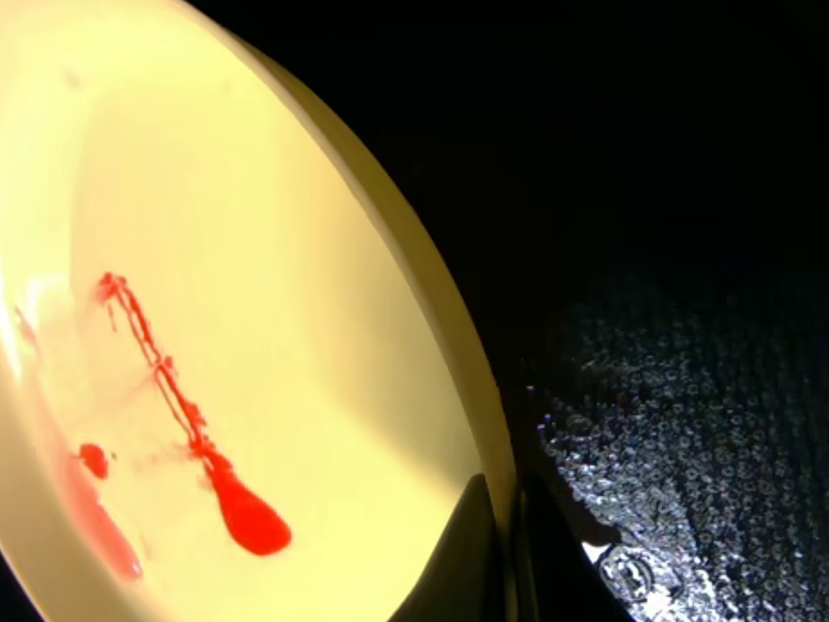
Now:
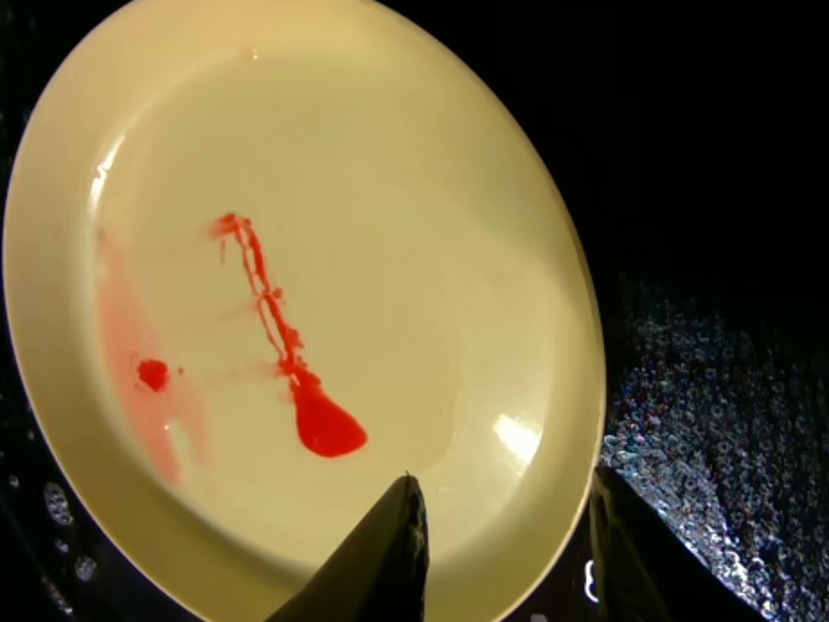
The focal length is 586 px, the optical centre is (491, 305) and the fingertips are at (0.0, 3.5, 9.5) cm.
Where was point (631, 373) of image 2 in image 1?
[609, 409]
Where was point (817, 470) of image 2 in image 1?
[772, 493]
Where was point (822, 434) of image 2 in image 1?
[775, 460]
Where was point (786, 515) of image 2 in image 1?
[748, 535]
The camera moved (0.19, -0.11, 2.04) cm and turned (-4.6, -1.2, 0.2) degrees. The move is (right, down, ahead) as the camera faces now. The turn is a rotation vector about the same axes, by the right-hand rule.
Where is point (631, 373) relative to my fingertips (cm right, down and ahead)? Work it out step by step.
In image 1: (609, 409)
Lens distortion: small
Corrected for the turn = (609, 409) rotated by (4.6, 1.2, -0.2) degrees = (621, 361)
Disparity in y = 361 - 373 = -12 px
Pixels from centre = 361 - 305 = 56 px
Depth = (focal length · move down - pixels from centre · move ahead) / disparity = (586 · (-0.11) - 56 · 2.04) / (-12) = (-64.46 - 114.24) / (-12) = -178.7 / (-12) = 14.9 cm
Right of the camera = (x - centre x) · depth / focal length = (631 - 491) · 14.9 / 586 = 3.6 cm
Down from the camera = (y - centre y) · depth / focal length = (373 - 305) · 14.9 / 586 = 1.7 cm
From the fingertips = (right, down, depth) - fingertips = (3.6, 1.7, 14.9) - (0.0, 3.5, 9.5) = (3.6, -1.8, 5.4) cm
Is that point where the fingertips would close? no
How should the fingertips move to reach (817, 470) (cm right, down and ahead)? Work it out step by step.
In image 1: (772, 493)
Lens distortion: small
Corrected for the turn = (772, 493) rotated by (4.6, 1.2, -0.2) degrees = (781, 443)
Disparity in x = 781 - 817 = -36 px
Pixels from centre = 781 - 491 = 290 px
Depth = (focal length · move right - pixels from centre · move ahead) / disparity = (586 · 0.19 - 290 · 2.04) / (-36) = (111.34 - 591.6) / (-36) = -480.26 / (-36) = 13.3 cm
Right of the camera = (x - centre x) · depth / focal length = (817 - 491) · 13.3 / 586 = 7.4 cm
Down from the camera = (y - centre y) · depth / focal length = (470 - 305) · 13.3 / 586 = 3.7 cm
From the fingertips = (right, down, depth) - fingertips = (7.4, 3.7, 13.3) - (0.0, 3.5, 9.5) = (7.4, 0.2, 3.8) cm
Is that point where the fingertips would close? no
